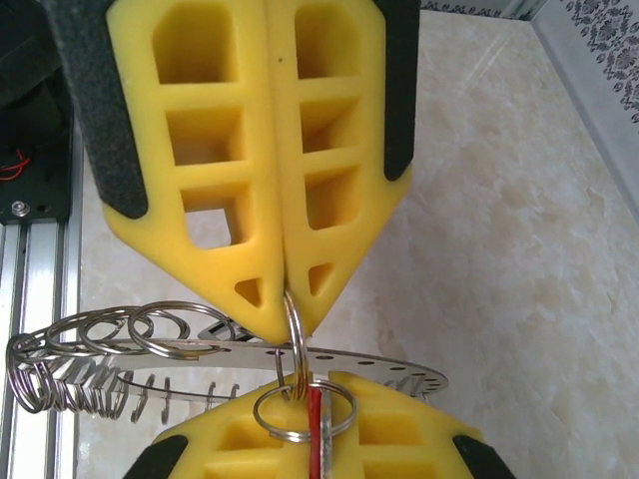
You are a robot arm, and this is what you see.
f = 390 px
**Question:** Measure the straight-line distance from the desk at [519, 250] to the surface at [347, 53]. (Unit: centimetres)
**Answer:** 48.6 cm

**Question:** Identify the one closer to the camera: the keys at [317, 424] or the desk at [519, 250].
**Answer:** The keys

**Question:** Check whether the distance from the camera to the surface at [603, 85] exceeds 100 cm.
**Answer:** No

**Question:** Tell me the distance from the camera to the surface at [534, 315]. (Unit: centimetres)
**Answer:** 45.0 cm

